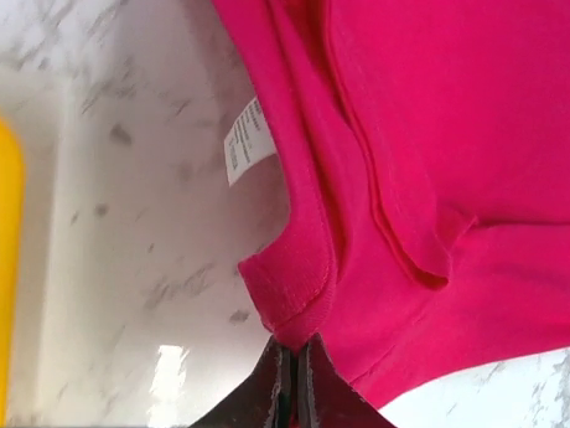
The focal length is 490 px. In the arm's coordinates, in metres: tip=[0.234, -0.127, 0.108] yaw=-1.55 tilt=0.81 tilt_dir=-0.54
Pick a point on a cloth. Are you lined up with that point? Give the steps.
Cloth: at (482, 143)
Spot straight below the gripper: (193, 283)
Gap right in the image: about 0.191 m
Gap up in the image: about 0.072 m
Image right, in the arm's axes = (cos(yaw), sin(yaw)) = (cos(-1.55), sin(-1.55)) = (0.021, -1.000)
Image up, in the arm's axes = (-sin(yaw), cos(yaw)) = (1.000, 0.021)
Move = gap right * image right + gap up * image up = 0.191 * (0.021, -1.000) + 0.072 * (1.000, 0.021) = (0.076, -0.189) m
New position = tip + move = (0.234, -0.127) + (0.076, -0.189) = (0.310, -0.316) m
Distance to move = sqrt(0.076^2 + (-0.189)^2) = 0.204 m
Lined up (within 0.02 m)? 0.204 >= 0.02, so no
